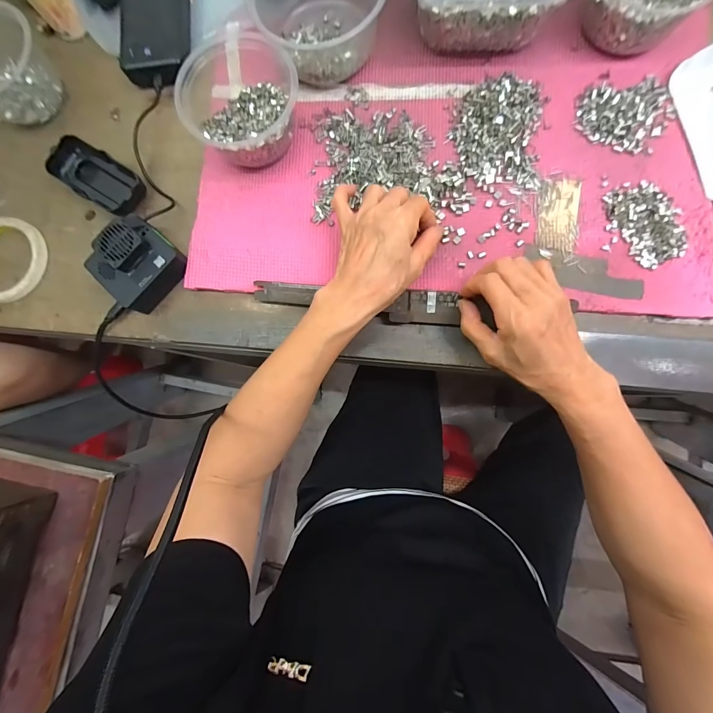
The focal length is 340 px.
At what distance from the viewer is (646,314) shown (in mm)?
327

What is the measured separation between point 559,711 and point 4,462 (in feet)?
1.909

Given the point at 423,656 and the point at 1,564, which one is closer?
the point at 423,656

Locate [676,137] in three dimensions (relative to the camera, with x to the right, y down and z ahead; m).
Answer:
(0.318, -0.218, 0.337)

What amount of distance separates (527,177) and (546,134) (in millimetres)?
52

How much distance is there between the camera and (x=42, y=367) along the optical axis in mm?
624

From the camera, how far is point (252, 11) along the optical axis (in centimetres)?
32.4

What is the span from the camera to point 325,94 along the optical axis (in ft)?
1.230

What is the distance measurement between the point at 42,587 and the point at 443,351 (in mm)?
519

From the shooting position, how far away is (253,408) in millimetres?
296

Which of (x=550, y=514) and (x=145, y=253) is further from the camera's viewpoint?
(x=550, y=514)

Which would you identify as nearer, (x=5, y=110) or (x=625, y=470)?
(x=625, y=470)

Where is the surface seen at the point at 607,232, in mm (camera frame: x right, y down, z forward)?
(245, -122, 332)

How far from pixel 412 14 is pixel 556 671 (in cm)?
59.4

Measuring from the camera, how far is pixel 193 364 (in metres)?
1.120

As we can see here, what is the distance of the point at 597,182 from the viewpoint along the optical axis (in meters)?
0.340

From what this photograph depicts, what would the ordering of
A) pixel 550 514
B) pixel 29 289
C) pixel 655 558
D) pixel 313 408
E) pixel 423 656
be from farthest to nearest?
pixel 313 408 > pixel 550 514 > pixel 29 289 > pixel 655 558 > pixel 423 656

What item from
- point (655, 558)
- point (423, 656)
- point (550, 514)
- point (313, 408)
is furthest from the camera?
point (313, 408)

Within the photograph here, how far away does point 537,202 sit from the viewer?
1.127 feet

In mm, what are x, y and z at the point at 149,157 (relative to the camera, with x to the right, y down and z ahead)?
(-238, -229, 390)

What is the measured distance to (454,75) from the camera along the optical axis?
1.195ft

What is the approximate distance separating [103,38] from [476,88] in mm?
447

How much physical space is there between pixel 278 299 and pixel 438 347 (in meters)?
0.172
